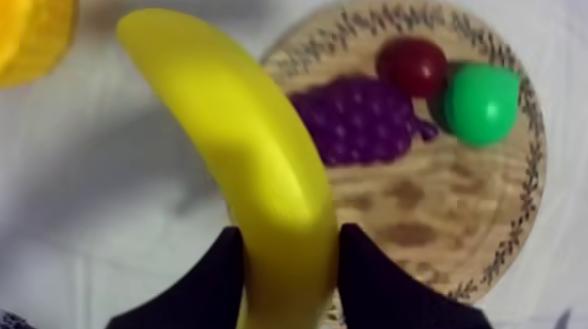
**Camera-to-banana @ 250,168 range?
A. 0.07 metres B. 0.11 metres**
B. 0.11 metres

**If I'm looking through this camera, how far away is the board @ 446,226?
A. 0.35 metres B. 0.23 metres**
A. 0.35 metres

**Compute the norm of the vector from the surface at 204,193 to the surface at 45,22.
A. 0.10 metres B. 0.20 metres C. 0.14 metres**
B. 0.20 metres

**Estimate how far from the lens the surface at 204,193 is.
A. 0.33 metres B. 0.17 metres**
A. 0.33 metres

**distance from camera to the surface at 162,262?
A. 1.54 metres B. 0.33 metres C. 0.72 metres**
B. 0.33 metres

